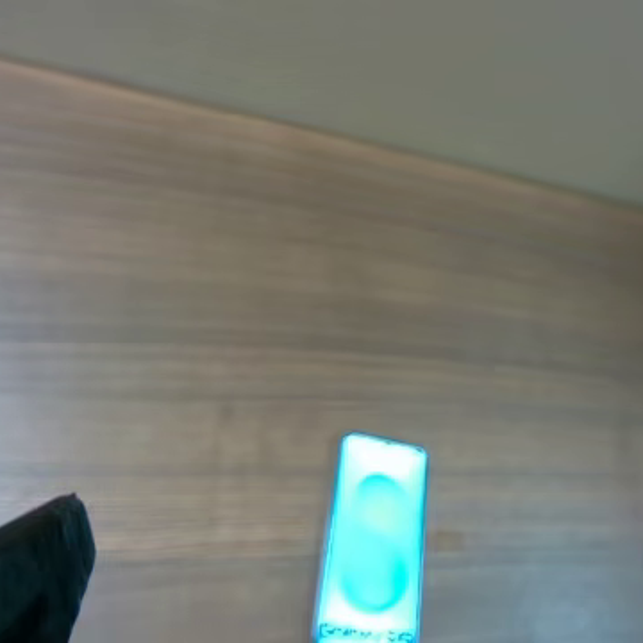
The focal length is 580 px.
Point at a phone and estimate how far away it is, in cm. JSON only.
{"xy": [370, 583], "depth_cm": 39.5}
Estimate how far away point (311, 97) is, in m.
0.533
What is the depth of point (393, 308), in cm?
51.2
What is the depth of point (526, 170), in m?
0.650
